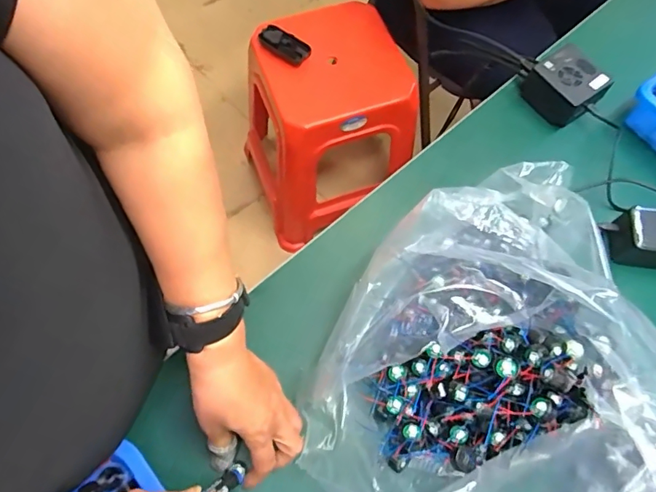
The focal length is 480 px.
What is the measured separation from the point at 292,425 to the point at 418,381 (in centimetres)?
12.3

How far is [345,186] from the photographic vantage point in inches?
59.84

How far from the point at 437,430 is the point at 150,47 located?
372 mm

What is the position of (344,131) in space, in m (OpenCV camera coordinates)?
(0.034, -0.233, 0.984)

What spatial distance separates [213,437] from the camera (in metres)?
0.42

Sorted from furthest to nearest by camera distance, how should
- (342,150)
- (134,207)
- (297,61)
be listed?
(342,150), (297,61), (134,207)

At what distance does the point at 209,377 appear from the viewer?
398 millimetres

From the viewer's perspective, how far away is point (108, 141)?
0.996ft

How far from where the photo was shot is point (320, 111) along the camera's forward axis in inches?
37.86

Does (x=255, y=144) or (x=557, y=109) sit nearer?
(x=557, y=109)

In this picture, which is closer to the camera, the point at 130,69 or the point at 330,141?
the point at 130,69

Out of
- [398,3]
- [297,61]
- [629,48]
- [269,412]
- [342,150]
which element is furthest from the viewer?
[342,150]

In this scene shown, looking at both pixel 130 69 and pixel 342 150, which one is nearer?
pixel 130 69

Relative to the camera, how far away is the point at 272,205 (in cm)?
123.0

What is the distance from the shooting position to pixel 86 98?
0.25 metres

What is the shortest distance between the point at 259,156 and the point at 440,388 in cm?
101.3

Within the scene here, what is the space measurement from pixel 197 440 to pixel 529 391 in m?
0.31

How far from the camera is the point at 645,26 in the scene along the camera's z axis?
2.710ft

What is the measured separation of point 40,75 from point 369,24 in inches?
37.06

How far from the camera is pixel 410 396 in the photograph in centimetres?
44.1

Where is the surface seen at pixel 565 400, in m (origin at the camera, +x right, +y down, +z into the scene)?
(0.202, 0.131, 0.412)

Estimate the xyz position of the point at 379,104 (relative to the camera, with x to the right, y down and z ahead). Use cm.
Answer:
(10.3, -28.7, 97.7)

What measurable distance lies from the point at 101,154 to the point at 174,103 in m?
0.07
